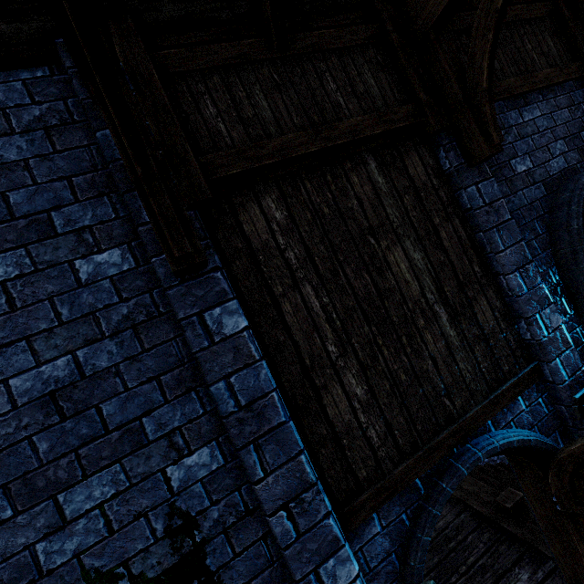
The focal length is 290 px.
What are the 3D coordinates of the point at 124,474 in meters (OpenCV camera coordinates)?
(-1.06, 1.15, 1.85)

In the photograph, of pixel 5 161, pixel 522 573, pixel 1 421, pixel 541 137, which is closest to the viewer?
pixel 1 421

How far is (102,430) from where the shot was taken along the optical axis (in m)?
1.85

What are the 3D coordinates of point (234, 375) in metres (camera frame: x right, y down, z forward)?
(-0.41, 0.59, 2.06)

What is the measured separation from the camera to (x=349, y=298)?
256 centimetres

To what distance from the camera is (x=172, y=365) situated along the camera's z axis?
2018mm

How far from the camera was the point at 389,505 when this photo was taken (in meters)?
2.41

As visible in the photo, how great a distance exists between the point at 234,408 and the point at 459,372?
2.12 meters

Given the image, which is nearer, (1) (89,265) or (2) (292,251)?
(1) (89,265)

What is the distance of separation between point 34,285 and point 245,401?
1556 millimetres

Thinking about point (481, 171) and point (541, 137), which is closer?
point (481, 171)

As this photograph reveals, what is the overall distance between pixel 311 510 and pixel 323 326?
1.32 m

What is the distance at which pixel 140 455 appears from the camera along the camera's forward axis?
189 centimetres

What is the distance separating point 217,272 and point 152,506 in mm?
1578

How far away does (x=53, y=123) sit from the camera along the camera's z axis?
2.04 m

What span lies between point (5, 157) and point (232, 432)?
2.37 m

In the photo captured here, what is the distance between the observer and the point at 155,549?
1.84m

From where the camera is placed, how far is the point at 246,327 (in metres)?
2.13

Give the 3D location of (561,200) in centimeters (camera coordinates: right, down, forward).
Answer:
(303, -103, 328)

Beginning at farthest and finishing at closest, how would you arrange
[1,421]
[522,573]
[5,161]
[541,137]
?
[522,573] → [541,137] → [5,161] → [1,421]

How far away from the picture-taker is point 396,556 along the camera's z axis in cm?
236

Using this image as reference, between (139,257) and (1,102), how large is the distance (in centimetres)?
136

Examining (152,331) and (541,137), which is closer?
(152,331)
